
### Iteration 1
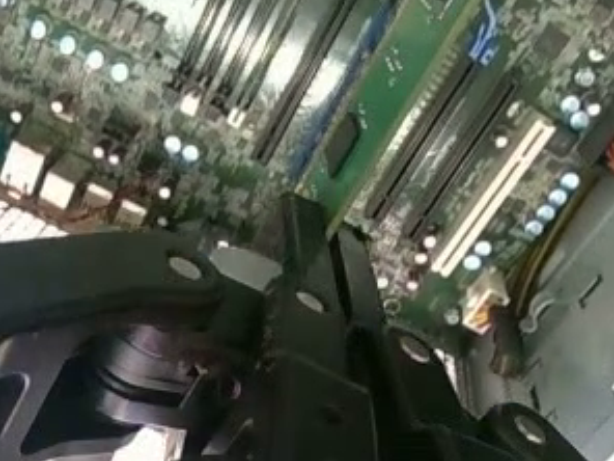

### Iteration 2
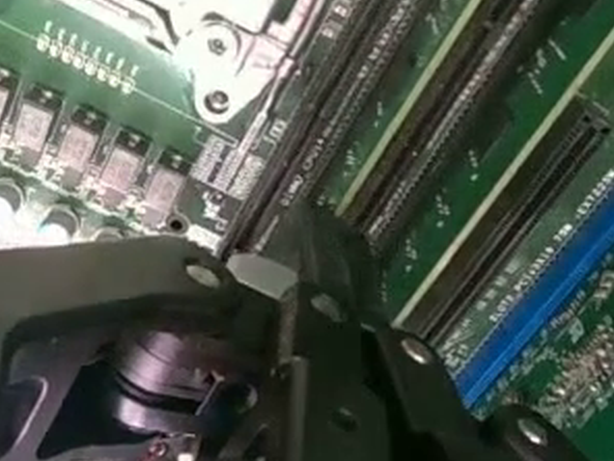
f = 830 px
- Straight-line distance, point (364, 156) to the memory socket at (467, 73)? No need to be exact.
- 3 cm or so.
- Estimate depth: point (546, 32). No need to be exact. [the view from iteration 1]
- About 36 cm.
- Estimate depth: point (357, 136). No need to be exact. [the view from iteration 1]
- Close to 18 cm.
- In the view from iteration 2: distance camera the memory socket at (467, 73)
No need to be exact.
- About 17 cm.
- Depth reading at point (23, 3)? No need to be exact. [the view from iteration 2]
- Close to 17 cm.
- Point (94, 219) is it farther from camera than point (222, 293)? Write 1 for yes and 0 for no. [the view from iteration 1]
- 1
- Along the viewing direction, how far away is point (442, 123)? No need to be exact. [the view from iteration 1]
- It's roughly 38 cm from the lens.
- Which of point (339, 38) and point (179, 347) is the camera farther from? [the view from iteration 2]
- Point (339, 38) is farther.
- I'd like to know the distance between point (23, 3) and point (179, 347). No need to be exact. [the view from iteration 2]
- Close to 9 cm.
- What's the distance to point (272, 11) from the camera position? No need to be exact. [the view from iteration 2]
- 16 cm from the camera.
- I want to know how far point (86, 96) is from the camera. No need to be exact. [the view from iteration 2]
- About 18 cm from the camera.
